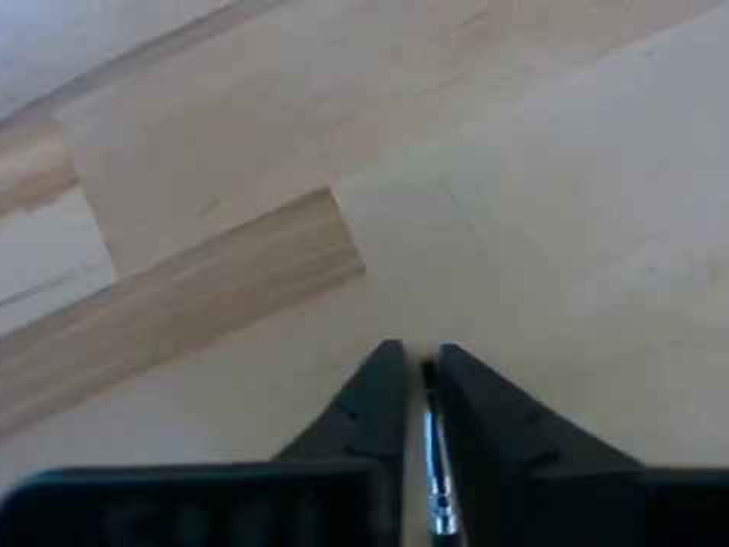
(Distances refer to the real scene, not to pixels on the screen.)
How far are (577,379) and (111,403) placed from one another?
0.099 meters

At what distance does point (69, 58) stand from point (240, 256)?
6.0 centimetres

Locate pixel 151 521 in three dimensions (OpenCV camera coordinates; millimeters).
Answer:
(-16, 19, 37)

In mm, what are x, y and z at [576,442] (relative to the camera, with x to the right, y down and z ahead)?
(28, 22, 63)

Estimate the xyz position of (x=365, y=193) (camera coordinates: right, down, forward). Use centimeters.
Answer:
(0.0, -1.7, 10.4)

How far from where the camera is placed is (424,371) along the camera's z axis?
101 mm

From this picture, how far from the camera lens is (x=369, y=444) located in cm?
6.3

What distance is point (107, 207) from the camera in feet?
0.360

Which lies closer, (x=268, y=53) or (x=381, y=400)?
(x=381, y=400)

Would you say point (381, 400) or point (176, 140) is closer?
point (381, 400)

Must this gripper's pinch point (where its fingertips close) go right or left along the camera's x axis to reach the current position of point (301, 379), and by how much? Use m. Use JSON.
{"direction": "left", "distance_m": 0.027}

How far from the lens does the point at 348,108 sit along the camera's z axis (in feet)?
0.345

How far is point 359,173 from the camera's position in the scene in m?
0.104

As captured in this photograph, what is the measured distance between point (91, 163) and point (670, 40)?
0.409 ft

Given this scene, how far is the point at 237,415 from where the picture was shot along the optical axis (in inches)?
4.12

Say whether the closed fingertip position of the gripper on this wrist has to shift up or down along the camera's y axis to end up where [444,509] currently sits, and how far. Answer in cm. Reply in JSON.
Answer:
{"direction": "down", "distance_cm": 2.8}

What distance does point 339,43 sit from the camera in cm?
10.6

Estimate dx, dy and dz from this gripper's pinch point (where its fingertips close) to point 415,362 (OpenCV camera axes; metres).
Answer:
(-0.004, -0.002, -0.007)

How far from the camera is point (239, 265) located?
0.348ft

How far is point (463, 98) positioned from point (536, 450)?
72mm

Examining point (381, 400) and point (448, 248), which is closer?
point (381, 400)

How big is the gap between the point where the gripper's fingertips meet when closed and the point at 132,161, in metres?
0.079

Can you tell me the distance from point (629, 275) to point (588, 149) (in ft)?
0.089

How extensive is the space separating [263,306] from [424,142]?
1.91 inches

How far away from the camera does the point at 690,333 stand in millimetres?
96
